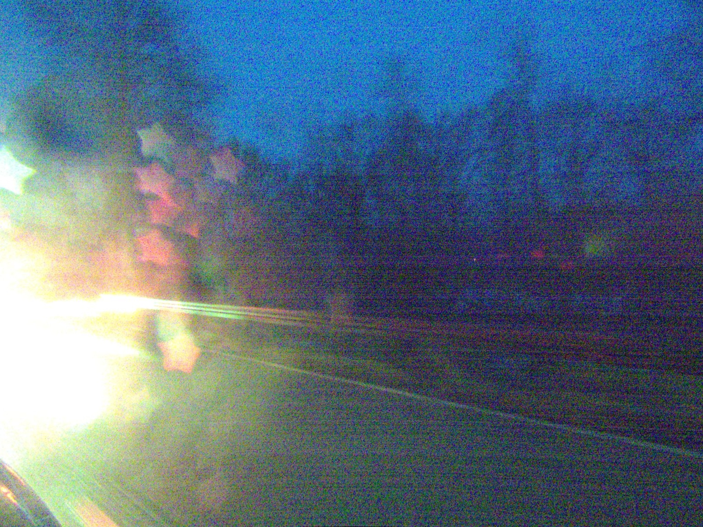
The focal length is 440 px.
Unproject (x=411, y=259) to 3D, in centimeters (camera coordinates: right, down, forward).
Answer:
(514, -30, 3729)

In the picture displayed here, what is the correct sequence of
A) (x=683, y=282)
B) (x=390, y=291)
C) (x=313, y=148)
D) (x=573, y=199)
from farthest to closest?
1. (x=573, y=199)
2. (x=390, y=291)
3. (x=683, y=282)
4. (x=313, y=148)

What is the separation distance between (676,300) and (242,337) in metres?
20.2

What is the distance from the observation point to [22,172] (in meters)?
31.1

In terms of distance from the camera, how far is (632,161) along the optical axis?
103 ft

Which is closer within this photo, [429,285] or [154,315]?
[154,315]

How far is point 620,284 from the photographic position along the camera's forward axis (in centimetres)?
2347

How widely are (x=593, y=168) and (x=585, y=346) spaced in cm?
3066

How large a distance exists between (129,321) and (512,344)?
49.4 m

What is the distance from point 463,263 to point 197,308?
47.8 m

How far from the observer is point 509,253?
171ft

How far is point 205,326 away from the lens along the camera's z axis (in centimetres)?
1551

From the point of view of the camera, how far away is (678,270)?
69.8 ft

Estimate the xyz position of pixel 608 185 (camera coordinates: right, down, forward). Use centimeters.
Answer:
(1653, -486, 2792)

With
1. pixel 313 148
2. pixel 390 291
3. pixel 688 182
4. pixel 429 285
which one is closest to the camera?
pixel 313 148

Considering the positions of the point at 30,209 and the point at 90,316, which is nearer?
the point at 90,316

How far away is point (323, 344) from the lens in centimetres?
3517

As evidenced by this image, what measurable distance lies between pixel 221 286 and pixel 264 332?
64.4 metres

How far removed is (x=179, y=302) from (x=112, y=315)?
3.94 metres

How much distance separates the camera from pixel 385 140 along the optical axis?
5.68 feet

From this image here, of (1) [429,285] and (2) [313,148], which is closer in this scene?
(2) [313,148]

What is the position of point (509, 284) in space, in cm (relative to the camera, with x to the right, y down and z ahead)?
(1878, 247, 5182)

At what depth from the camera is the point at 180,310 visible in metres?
10.8
